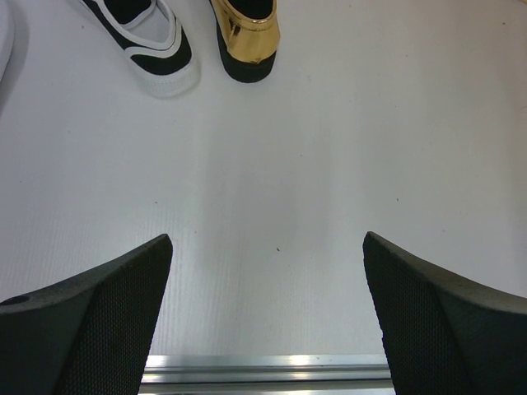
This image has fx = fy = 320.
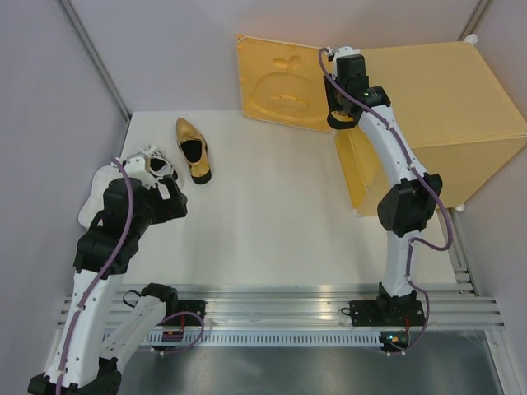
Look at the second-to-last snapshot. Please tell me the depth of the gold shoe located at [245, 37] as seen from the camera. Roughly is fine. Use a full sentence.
The gold shoe located at [245, 37] is at a depth of 14in.
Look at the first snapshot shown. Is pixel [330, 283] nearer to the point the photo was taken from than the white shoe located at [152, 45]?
no
